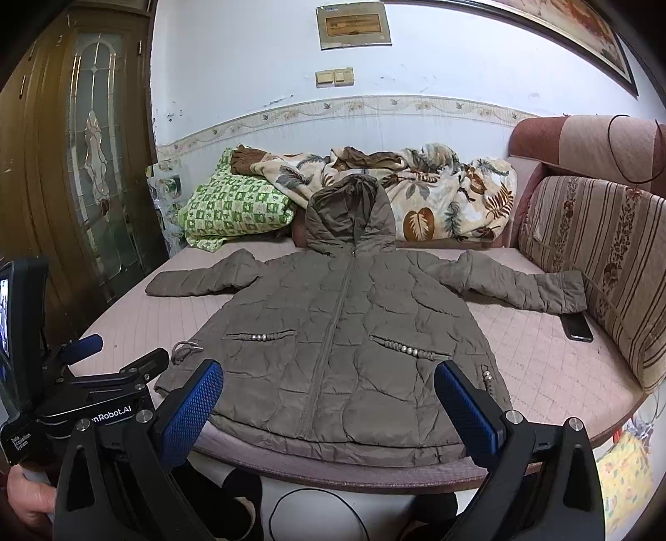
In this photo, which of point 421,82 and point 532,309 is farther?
point 421,82

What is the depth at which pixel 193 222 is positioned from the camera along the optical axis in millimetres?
924

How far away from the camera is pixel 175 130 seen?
1.09 m

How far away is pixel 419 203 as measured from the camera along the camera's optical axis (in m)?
0.81

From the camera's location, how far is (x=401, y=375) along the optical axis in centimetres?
33.2

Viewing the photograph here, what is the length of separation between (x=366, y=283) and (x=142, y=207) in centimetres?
127.6

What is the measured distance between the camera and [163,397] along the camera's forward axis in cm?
34.8

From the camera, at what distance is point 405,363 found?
1.148 ft

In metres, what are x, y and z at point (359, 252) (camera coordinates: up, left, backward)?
(0.099, -0.091, -0.739)

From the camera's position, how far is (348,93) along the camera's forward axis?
90.5 centimetres

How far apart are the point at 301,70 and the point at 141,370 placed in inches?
50.97

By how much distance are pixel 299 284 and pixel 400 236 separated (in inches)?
16.68

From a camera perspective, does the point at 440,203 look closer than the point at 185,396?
No

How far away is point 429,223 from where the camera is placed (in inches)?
31.07

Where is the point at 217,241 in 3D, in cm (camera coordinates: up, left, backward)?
(18.4, 45.1, -95.6)

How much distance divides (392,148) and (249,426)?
3.726ft

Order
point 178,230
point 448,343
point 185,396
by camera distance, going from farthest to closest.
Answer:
point 178,230, point 448,343, point 185,396
